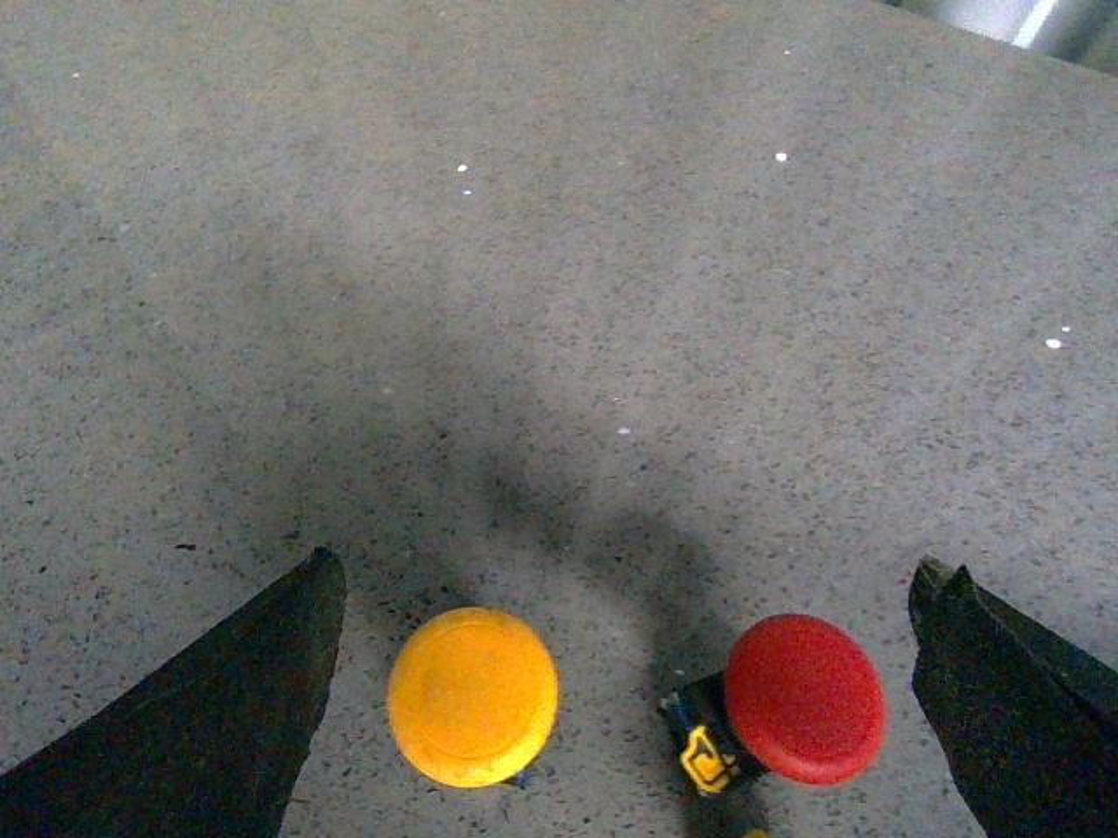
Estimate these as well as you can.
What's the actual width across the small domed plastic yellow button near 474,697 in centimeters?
3.7

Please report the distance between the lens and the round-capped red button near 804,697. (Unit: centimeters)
15.7

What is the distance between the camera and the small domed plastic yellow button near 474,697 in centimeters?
14.7

